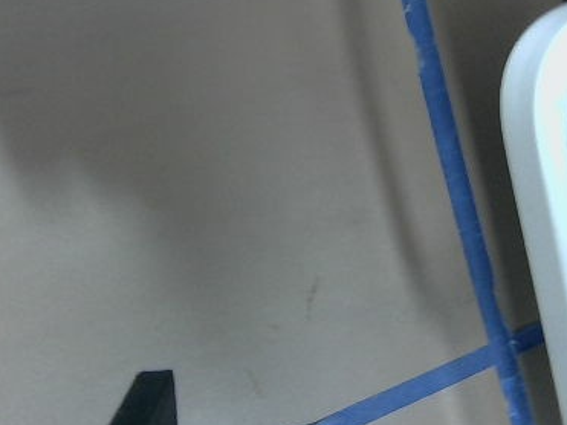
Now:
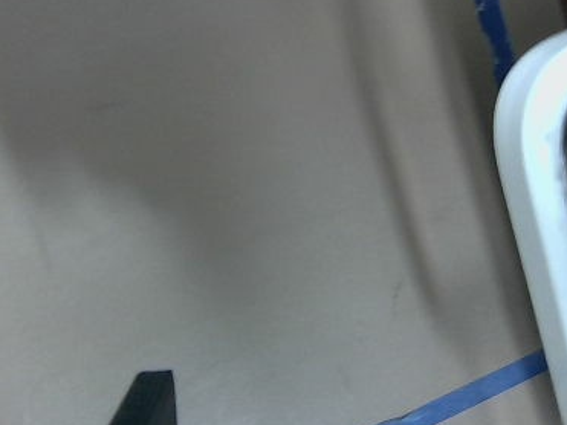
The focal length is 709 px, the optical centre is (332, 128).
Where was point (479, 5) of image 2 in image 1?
[406, 6]
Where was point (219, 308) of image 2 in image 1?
[123, 306]
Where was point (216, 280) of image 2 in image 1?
[120, 277]
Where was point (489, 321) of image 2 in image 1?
[407, 328]
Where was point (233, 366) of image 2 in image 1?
[136, 366]
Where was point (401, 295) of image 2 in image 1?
[315, 299]
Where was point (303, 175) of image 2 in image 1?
[216, 172]
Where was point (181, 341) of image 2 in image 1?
[81, 340]
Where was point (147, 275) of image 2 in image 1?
[47, 270]
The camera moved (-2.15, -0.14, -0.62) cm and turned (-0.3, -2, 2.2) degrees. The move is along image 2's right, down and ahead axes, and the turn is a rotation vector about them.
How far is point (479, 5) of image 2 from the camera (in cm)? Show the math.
Same point in image 1: (406, 6)
Lens distortion: small
With the camera's turn undone = (406, 6) rotated by (0.3, 2, -2.2) degrees = (426, -2)
Shift in x = 426 - 479 = -53 px
Pixels from centre = 426 - 332 = 94 px
Depth = (focal length × move right - pixels from centre × move ahead) / shift = (709 × (-2.15) - 94 × (-0.62)) / (-53) = (-1524.35 - (-58.28)) / (-53) = -1466.07 / (-53) = 27.7 cm
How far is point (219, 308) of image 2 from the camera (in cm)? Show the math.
Same point in image 1: (123, 306)
Lens distortion: small
With the camera's turn undone = (123, 306) rotated by (0.3, 2, -2.2) degrees = (157, 308)
Shift in x = 157 - 219 = -62 px
Pixels from centre = 157 - 332 = -175 px
Depth = (focal length × move right - pixels from centre × move ahead) / shift = (709 × (-2.15) - (-175) × (-0.62)) / (-62) = (-1524.35 - 108.5) / (-62) = -1632.85 / (-62) = 26.3 cm
